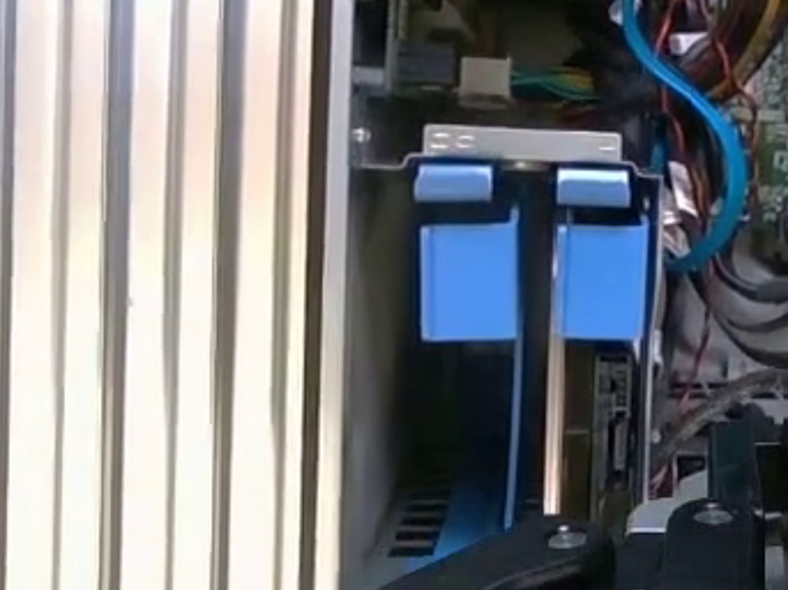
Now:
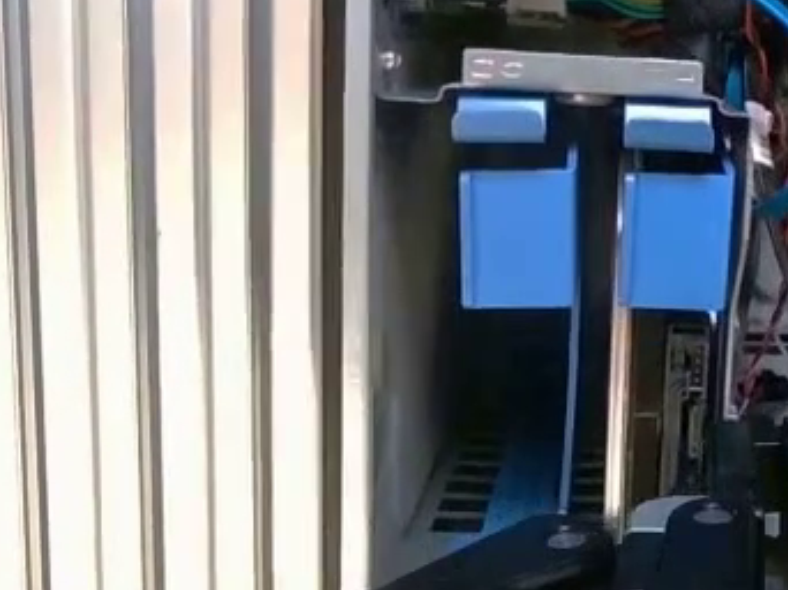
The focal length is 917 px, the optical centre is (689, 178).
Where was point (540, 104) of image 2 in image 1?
[487, 169]
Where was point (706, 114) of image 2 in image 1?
[624, 176]
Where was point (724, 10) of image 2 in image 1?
[647, 92]
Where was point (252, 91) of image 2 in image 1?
[222, 167]
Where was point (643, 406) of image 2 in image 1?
[576, 425]
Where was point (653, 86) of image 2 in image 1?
[581, 154]
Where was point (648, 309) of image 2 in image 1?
[579, 340]
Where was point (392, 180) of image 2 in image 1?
[363, 235]
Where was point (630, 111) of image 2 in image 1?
[561, 174]
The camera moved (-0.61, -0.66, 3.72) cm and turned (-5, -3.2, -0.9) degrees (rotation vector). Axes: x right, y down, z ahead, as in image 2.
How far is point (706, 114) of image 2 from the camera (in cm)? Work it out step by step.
Same point in image 1: (624, 176)
Lens distortion: small
Corrected for the turn = (624, 176) rotated by (5, 3.2, 0.9) degrees = (676, 95)
Shift in x = 676 - 706 = -30 px
Pixels from centre = 676 - 689 = -13 px
Depth = (focal length * move right - pixels from centre * move ahead) / shift = (917 * (-0.61) - (-13) * 3.72) / (-30) = (-559.37 - (-48.36)) / (-30) = -511.01 / (-30) = 17.0 cm
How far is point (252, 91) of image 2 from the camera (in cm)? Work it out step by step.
Same point in image 1: (222, 167)
Lens distortion: small
Corrected for the turn = (222, 167) rotated by (5, 3.2, 0.9) degrees = (283, 81)
Shift in x = 283 - 252 = 31 px
Pixels from centre = 283 - 689 = -406 px
Depth = (focal length * move right - pixels from centre * move ahead) / shift = (917 * (-0.61) - (-406) * 3.72) / 31 = (-559.37 - (-1510.32)) / 31 = 950.95 / 31 = 30.7 cm
